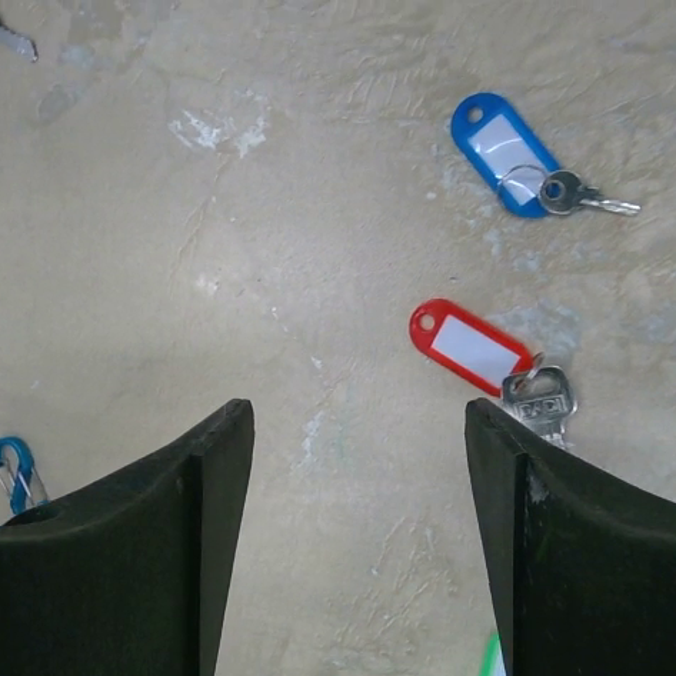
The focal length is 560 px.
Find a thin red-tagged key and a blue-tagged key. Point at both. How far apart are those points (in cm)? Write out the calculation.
Thin red-tagged key: at (453, 336), depth ≈ 20.9 cm
Blue-tagged key: at (490, 135), depth ≈ 19.2 cm
Offset across the image ≈ 7.0 cm
Depth offset = 20.9 - 19.2 = 1.7 cm
Total distance = √(offset across the image² + depth offset²) = √(7.0² + 1.7²) = 7.2 cm
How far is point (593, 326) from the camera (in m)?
0.193
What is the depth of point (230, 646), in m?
0.262
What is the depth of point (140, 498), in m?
0.082
